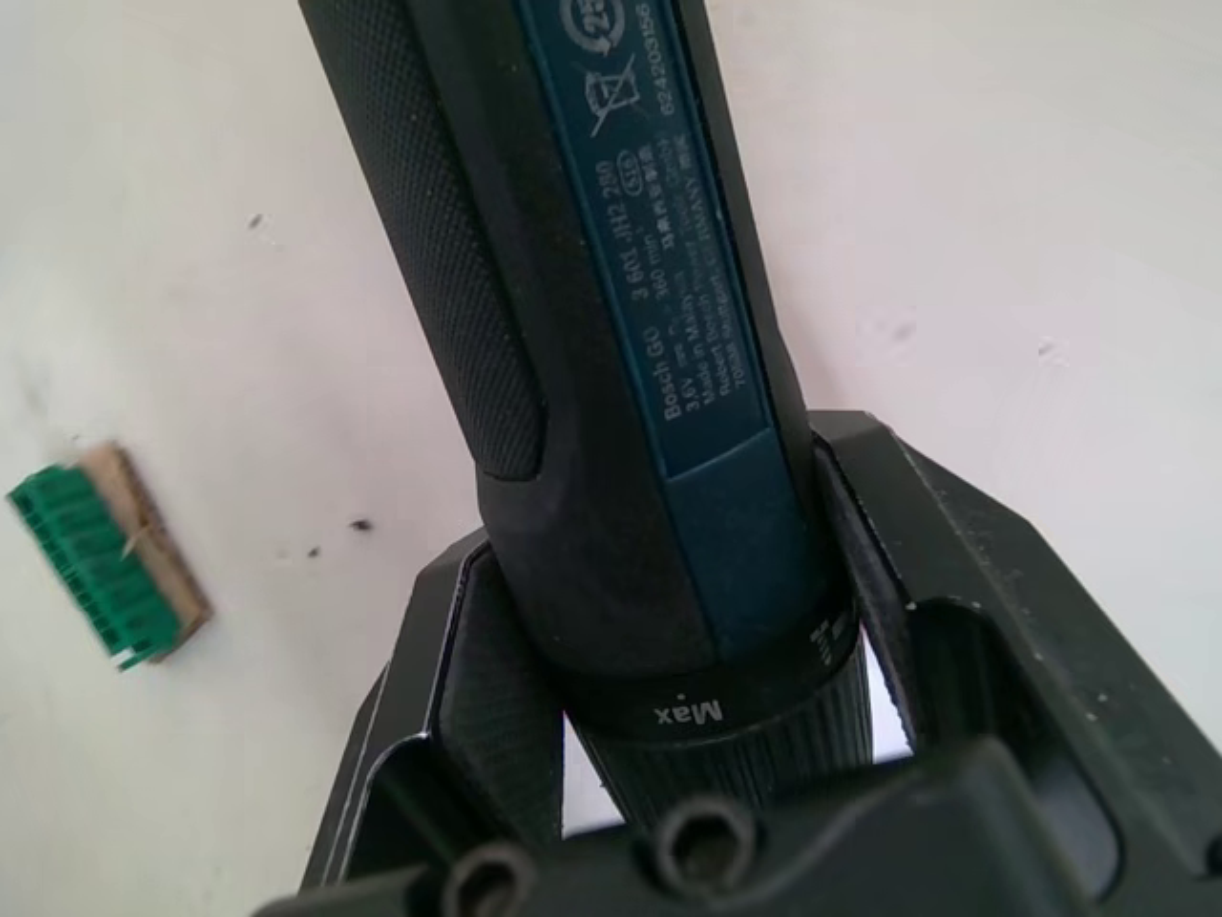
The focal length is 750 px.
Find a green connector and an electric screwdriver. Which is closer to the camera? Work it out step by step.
Green connector: pixel (58, 501), depth ≈ 16.8 cm
Electric screwdriver: pixel (545, 142), depth ≈ 5.7 cm
Depths: 5.7 < 16.8
Closer: electric screwdriver
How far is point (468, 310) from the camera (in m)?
0.062
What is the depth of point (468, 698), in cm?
6.6
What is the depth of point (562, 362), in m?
0.061
